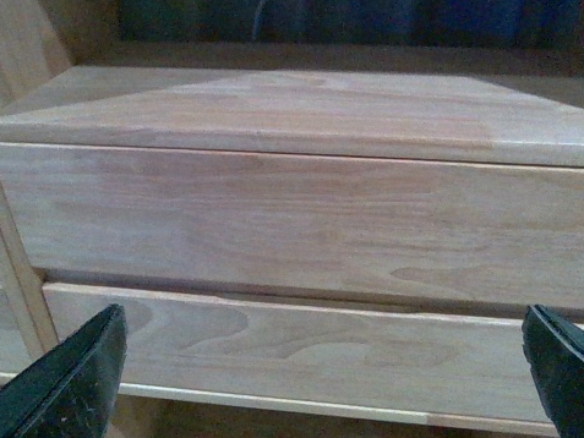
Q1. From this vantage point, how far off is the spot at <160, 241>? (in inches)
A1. 16.7 inches.

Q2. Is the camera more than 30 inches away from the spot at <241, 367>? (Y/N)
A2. N

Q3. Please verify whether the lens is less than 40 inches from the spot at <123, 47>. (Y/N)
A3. Y

